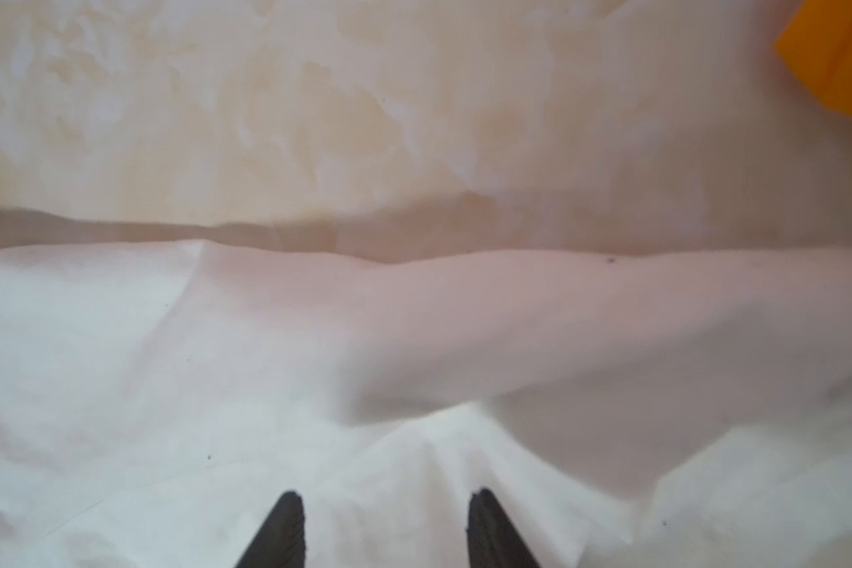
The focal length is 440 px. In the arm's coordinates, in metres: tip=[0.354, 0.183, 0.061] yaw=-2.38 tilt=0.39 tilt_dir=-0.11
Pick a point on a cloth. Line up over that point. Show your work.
Cloth: at (45, 421)
Going straight down, the gripper lands at: (411, 424)
Error right in the picture ≈ -0.146 m
Error up in the picture ≈ -0.020 m
Picture right, in the arm's axes = (cos(yaw), sin(yaw)) = (cos(-2.38), sin(-2.38)) = (-0.724, -0.690)
Picture up, in the arm's axes = (-sin(yaw), cos(yaw)) = (0.690, -0.724)
Move = error right × picture right + error up × picture up = -0.146 × (-0.724, -0.690) + (-0.020) × (0.690, -0.724) = (0.092, 0.115) m
Target = tip + move = (0.354, 0.183) + (0.092, 0.115) = (0.446, 0.298) m
Length of the move = √(0.092² + 0.115²) = 0.147 m
Already lined up (within 0.02 m)? 0.147 ≥ 0.02, so no
